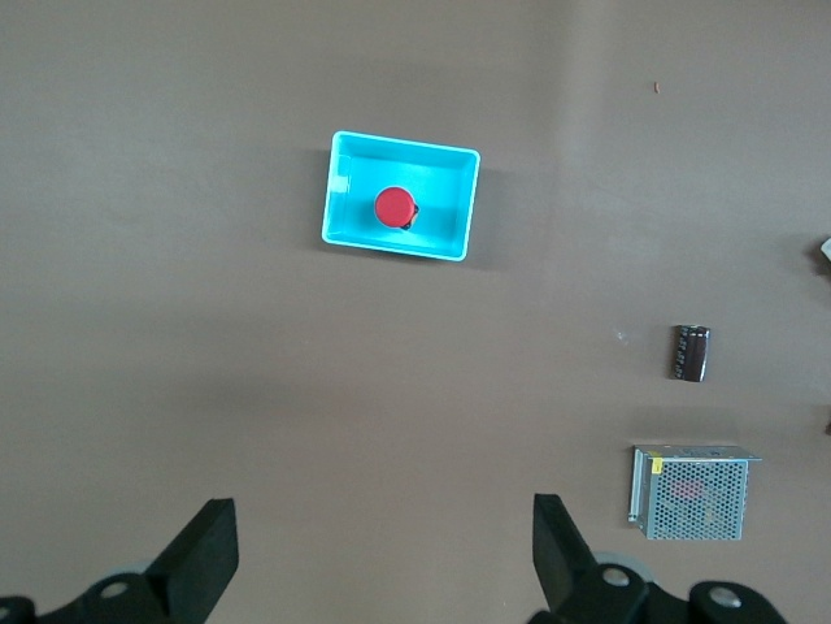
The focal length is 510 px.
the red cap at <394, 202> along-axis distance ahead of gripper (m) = 0.338
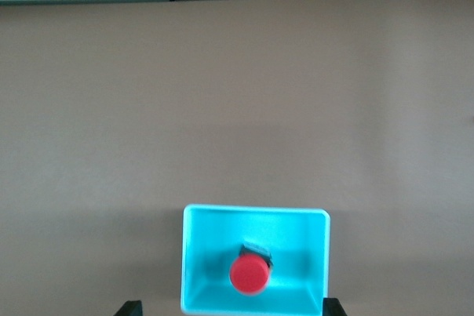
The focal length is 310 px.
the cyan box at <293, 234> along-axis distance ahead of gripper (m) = 0.206
